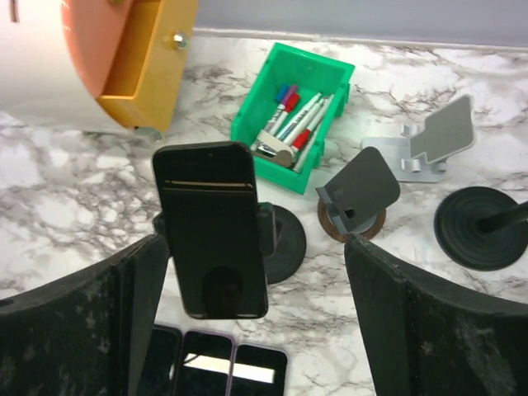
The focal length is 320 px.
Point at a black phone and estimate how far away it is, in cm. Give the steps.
Location: (204, 367)
Opposite edges: (179, 362), (230, 369)
Span in the image = √((230 − 179)² + (369 − 362)²) = 51 px
True span ≈ 7.0 cm
Distance from the camera = focal length × true span / span in the image = 320 × 7.0 / 51 = 43.9 cm
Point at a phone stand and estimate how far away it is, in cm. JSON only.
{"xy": [355, 198], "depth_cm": 37.8}
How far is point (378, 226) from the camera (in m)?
0.442
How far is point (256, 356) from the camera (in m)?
0.416
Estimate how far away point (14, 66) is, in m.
0.338
